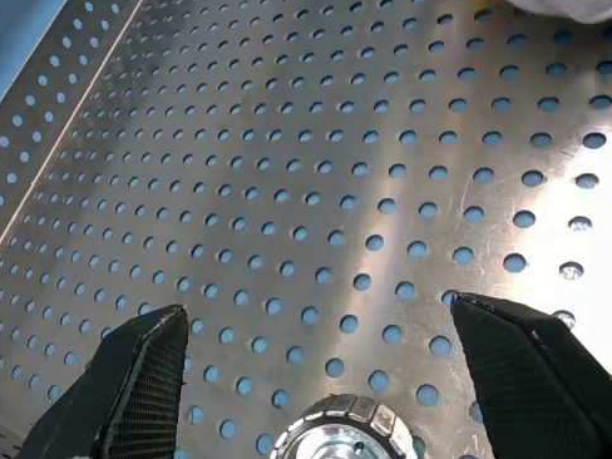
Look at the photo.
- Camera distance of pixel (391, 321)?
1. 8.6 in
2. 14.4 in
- 1
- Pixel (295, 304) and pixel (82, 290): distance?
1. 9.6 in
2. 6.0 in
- 2
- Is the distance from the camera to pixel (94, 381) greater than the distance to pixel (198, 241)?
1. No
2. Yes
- 1
